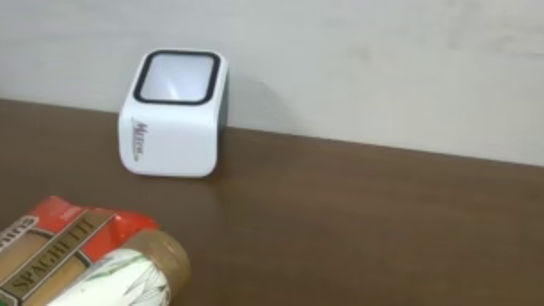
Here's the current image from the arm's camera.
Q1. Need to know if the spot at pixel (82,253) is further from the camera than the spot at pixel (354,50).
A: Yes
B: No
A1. B

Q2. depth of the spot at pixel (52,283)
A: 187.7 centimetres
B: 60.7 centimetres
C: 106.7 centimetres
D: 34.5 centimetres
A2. D

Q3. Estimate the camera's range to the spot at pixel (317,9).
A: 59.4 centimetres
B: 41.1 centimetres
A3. A

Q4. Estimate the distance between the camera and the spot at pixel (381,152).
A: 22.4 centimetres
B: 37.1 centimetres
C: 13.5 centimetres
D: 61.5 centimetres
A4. D

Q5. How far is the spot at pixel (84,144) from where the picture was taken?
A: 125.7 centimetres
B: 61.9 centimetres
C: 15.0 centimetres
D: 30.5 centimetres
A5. B

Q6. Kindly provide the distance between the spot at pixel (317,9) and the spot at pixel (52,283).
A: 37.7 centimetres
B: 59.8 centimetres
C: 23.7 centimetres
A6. A

